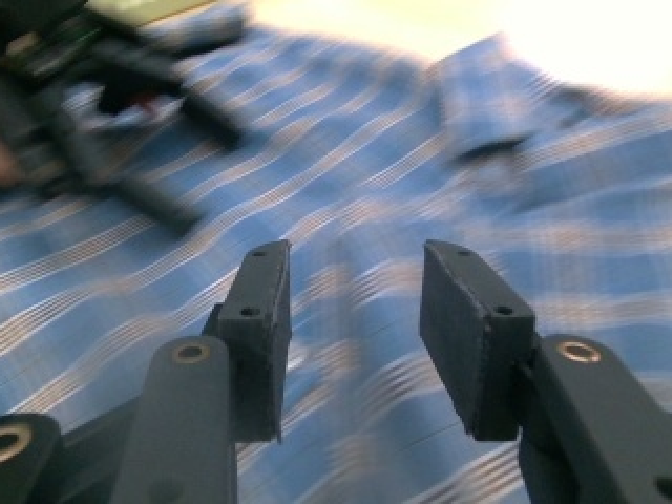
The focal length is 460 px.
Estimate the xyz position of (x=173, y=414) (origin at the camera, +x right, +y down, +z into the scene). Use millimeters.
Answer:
(-21, 21, 58)

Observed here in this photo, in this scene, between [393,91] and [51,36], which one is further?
[393,91]

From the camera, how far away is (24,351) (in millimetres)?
189

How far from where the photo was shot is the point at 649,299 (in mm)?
195

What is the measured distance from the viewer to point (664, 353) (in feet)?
0.59

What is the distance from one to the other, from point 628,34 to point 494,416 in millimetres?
389

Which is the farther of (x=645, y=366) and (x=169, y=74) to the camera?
(x=169, y=74)

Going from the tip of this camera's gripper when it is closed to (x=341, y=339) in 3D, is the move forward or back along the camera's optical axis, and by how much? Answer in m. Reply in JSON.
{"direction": "forward", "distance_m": 0.074}

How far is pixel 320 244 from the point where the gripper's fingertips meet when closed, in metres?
0.11

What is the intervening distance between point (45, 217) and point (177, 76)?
0.11 m

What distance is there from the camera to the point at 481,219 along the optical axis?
0.752 ft

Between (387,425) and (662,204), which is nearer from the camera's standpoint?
(387,425)

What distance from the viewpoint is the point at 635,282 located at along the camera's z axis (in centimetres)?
20.1

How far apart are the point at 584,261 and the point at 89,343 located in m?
0.22

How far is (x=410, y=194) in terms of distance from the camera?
0.24 m

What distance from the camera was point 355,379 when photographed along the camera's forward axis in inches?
6.90

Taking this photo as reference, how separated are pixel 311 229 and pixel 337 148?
0.225 feet

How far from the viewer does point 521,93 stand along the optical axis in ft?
0.97

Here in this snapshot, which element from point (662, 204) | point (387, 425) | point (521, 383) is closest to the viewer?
point (521, 383)

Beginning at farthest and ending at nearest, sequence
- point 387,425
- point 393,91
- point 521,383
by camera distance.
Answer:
point 393,91
point 387,425
point 521,383

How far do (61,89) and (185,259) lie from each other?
96 mm

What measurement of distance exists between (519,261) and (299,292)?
0.10m

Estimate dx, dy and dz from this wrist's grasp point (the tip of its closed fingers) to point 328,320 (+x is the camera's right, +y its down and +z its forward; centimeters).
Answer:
(-0.8, 2.2, 8.1)

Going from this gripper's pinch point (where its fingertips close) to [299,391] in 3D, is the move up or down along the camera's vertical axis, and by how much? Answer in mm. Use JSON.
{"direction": "down", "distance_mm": 47}

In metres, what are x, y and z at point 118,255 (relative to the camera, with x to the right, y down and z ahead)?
(-0.109, 0.002, 0.225)

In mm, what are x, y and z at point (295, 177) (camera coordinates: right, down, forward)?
(-24, -42, 259)

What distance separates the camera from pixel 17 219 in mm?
244
